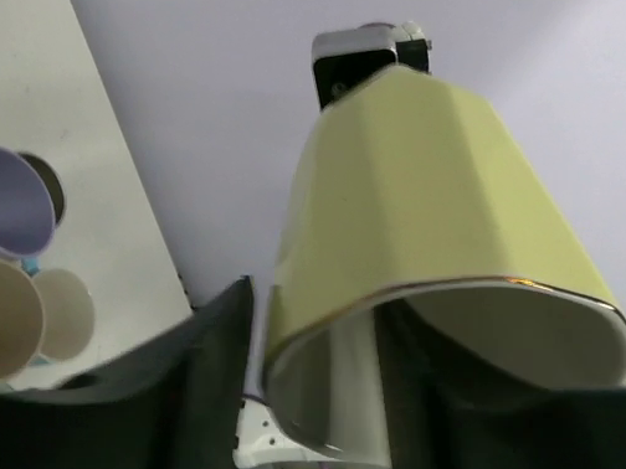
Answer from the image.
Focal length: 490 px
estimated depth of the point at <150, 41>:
721 millimetres
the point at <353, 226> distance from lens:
110 millimetres
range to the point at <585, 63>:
646 millimetres
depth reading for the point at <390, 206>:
108 millimetres
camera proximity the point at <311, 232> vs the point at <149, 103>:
the point at <311, 232>
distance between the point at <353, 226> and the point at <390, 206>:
9 millimetres
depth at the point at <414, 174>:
114 millimetres
